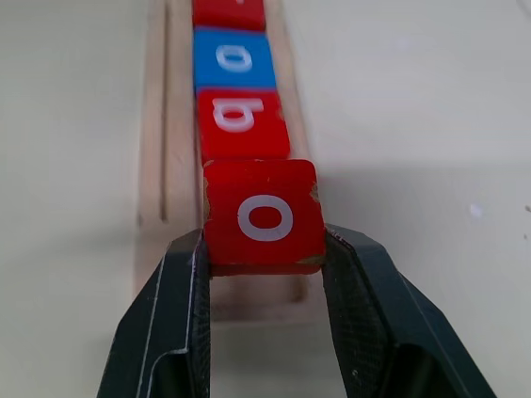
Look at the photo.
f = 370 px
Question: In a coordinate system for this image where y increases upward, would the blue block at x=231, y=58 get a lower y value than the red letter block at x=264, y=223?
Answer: no

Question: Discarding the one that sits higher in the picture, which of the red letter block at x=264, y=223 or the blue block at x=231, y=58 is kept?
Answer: the red letter block

